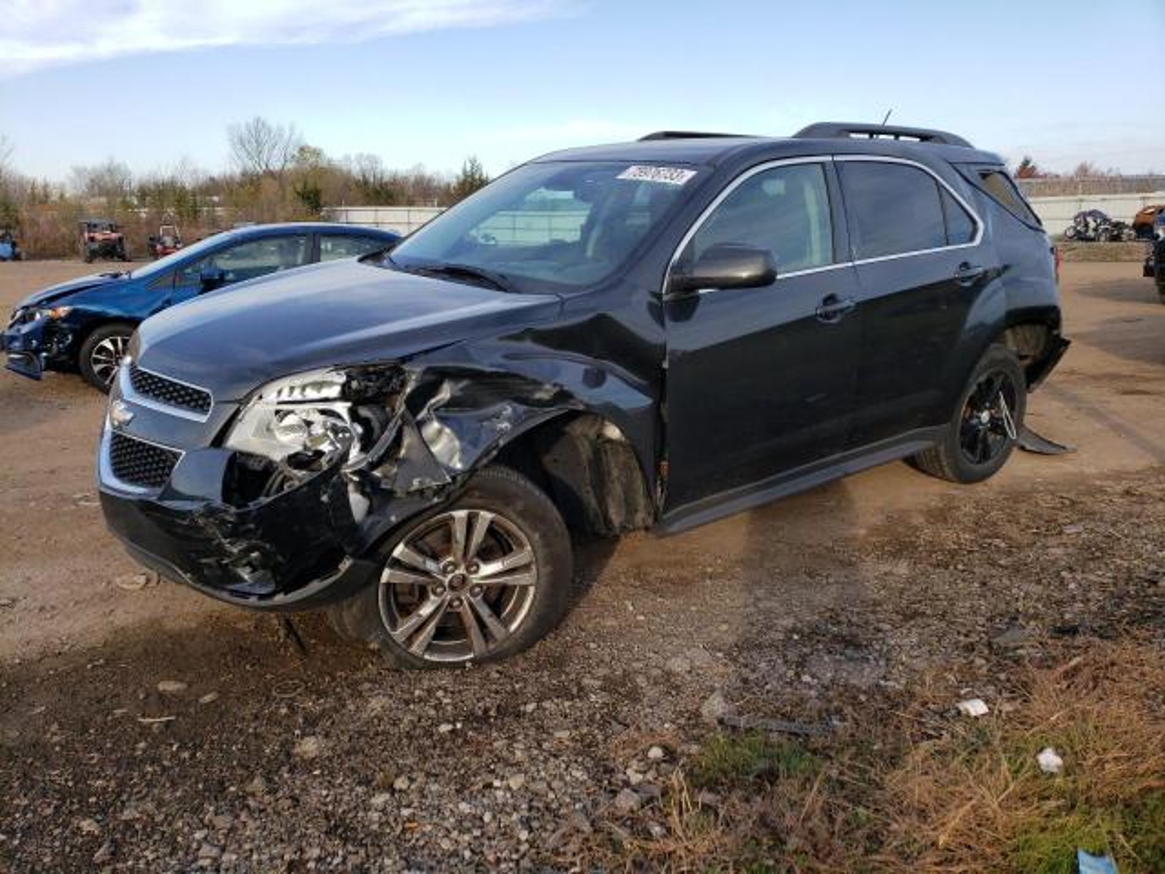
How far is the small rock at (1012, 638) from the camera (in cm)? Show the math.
Edges: (992, 647), (1029, 630)
True span ≈ 15.8 cm
Span in pixels = √((1029 - 992)² + (647 - 630)²) = 41 px
Focal length ≈ 980 px
Depth = focal length × true span / span in pixels = 980 × 15.8 / 41 = 377.7 cm
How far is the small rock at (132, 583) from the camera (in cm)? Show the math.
Edges: (114, 583), (151, 580)
True span ≈ 16.4 cm
Span in pixels = √((151 - 114)² + (583 - 580)²) = 37 px
Depth = focal length × true span / span in pixels = 980 × 16.4 / 37 = 434.4 cm
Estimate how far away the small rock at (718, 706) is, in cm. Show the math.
Edges: (703, 719), (727, 699)
True span ≈ 10.7 cm
Span in pixels = √((727 - 703)² + (719 - 699)²) = 31 px
Depth = focal length × true span / span in pixels = 980 × 10.7 / 31 = 338.3 cm
